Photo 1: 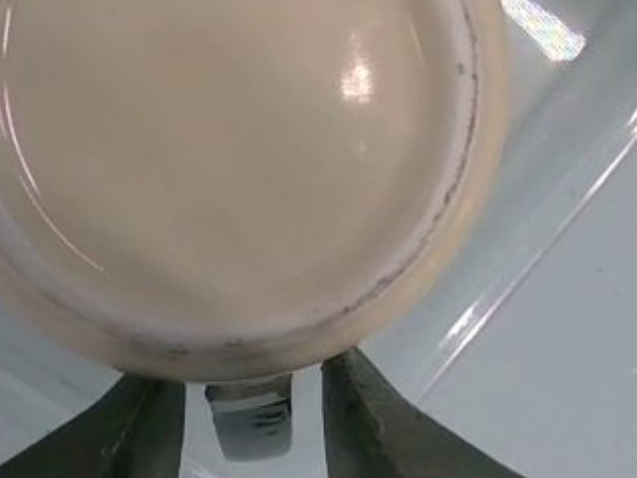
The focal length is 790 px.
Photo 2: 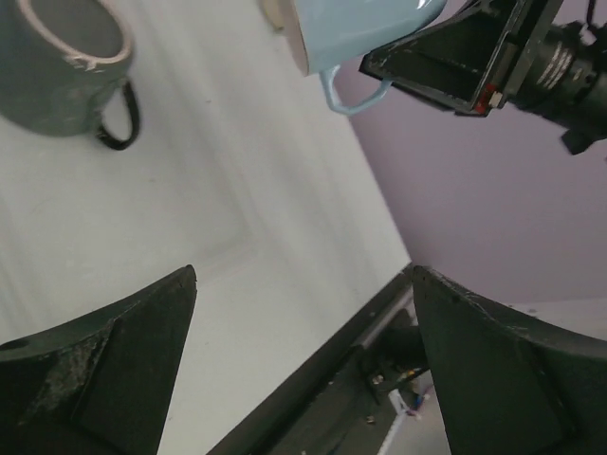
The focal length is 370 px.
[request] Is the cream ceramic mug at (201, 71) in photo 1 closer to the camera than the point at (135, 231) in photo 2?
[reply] yes
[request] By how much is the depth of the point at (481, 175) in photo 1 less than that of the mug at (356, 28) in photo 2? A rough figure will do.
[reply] 12 cm
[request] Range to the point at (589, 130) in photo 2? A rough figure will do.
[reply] 29 cm
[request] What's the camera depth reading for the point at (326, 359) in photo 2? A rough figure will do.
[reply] 48 cm
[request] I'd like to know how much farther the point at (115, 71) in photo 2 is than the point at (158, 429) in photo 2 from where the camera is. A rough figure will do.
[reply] 15 cm
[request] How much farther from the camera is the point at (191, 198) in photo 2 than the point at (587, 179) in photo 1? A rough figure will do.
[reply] 18 cm
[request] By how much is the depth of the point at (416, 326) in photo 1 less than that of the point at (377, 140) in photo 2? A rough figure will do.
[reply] 63 cm
